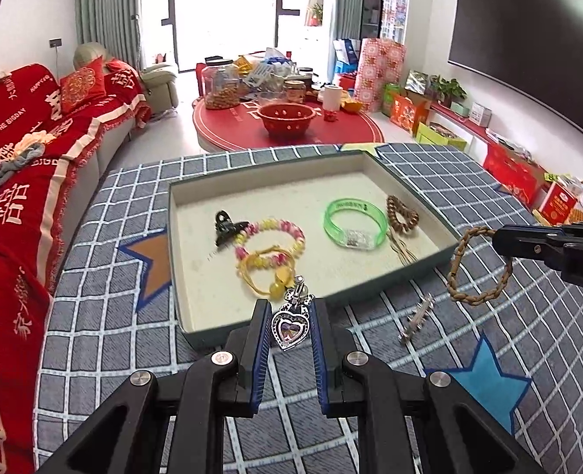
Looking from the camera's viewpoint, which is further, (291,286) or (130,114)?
(130,114)

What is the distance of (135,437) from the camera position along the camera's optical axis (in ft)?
0.131

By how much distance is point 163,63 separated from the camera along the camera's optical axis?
7.410ft

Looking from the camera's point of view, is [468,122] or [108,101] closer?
[108,101]

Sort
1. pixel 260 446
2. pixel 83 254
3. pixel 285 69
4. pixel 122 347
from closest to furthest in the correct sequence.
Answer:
pixel 260 446 → pixel 122 347 → pixel 83 254 → pixel 285 69

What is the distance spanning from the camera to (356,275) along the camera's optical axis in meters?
0.257

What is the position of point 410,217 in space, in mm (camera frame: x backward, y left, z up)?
(-310, -147, 24)

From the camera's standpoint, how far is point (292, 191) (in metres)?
0.356

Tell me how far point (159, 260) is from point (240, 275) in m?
0.094

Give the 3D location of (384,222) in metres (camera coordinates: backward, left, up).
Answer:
(-0.296, -0.107, 0.017)

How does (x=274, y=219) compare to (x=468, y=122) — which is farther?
(x=468, y=122)

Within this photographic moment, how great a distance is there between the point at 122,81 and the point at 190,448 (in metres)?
2.182

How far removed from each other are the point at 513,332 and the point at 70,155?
4.443 feet

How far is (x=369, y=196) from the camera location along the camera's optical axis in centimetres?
35.8

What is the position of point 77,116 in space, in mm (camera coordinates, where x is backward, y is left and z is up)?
(-1033, 1193, 673)

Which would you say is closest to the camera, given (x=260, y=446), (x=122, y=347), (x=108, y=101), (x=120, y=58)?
(x=260, y=446)

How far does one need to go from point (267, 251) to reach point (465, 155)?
525mm

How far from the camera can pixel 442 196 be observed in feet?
1.232

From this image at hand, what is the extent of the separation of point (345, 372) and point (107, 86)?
7.147 feet

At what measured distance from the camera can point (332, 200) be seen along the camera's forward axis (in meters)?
0.345

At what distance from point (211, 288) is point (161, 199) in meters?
0.181

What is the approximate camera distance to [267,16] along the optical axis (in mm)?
3328

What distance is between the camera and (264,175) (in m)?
0.353
